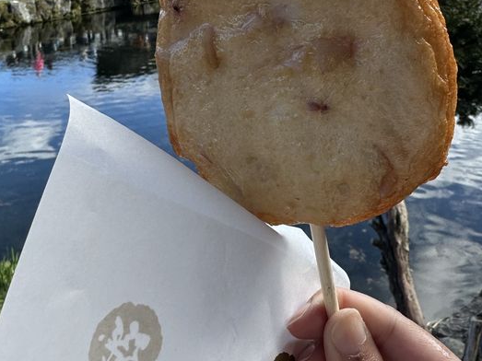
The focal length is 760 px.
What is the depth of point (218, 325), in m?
0.261
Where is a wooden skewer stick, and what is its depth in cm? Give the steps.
Position in the image: (324, 268)
Endpoints: (314, 224), (331, 315)
Span in the image = sqrt((331 - 314)^2 + (315 - 224)^2) = 93 px
Actual span: about 3.2 cm
Depth = focal length * actual span / span in the image = 760 * 3.2 / 93 = 26.2 cm
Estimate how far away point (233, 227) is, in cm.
26.2
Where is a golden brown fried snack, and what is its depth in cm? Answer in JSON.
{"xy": [306, 66], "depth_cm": 24.9}
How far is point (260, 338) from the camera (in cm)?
27.3
